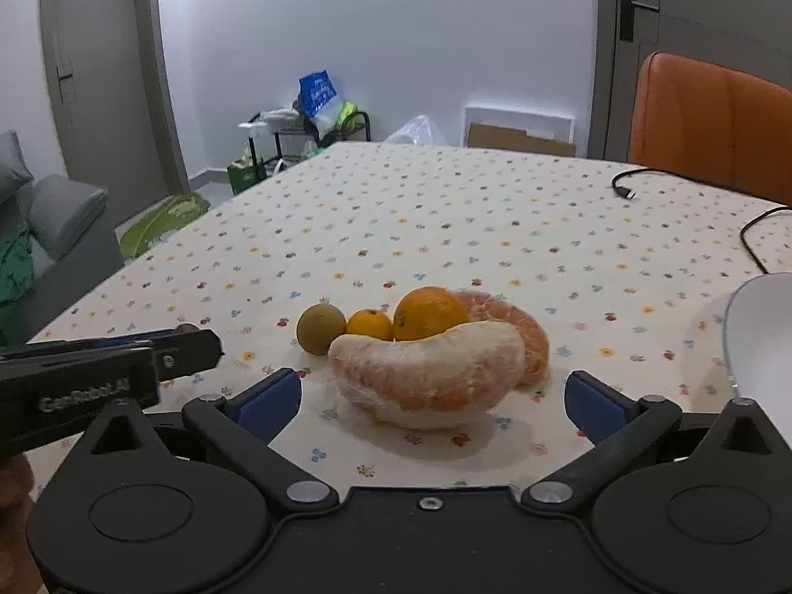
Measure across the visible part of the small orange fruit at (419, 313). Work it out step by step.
Actual size ≈ 3.4 cm
Edge pixels: (393, 322), (460, 300)
Apparent size = √((460 - 393)² + (322 - 300)²) = 71 px
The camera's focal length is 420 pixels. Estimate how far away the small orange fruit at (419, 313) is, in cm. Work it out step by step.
Depth = focal length × actual size / apparent size = 420 × 3.4 / 71 = 20.1 cm
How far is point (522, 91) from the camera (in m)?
1.551
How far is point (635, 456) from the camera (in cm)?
6.5
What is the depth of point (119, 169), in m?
2.023
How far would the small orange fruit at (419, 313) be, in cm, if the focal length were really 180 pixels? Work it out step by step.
Depth = focal length × actual size / apparent size = 180 × 3.4 / 71 = 8.6 cm
